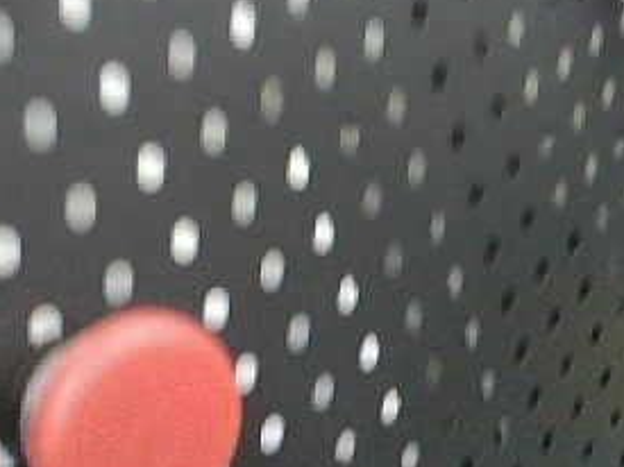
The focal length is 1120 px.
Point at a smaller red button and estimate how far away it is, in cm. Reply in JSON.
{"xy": [128, 422], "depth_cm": 19.7}
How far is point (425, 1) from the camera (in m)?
0.263
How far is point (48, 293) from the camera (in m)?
0.203
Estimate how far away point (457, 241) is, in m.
0.281
